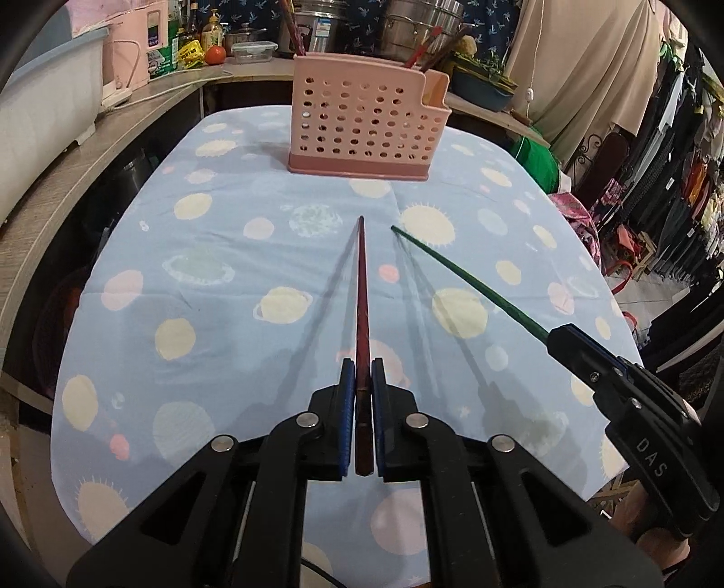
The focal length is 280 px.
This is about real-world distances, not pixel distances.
Point [436, 169] lies at a distance from point [458, 334] of about 269 millimeters.
The depth of point [359, 488] is 140 millimeters.
The distance from point [159, 155] to point [167, 226] is 473 millimeters.
The distance between the lens and point [436, 169] is 374 millimeters.
Point [467, 420] lies at roughly 176 millimeters from the camera.
The image puts point [159, 155] at a depth of 481 millimeters.
Point [458, 334] has a depth from the camera of 219 millimeters.
The depth of point [167, 226] is 226 millimeters.
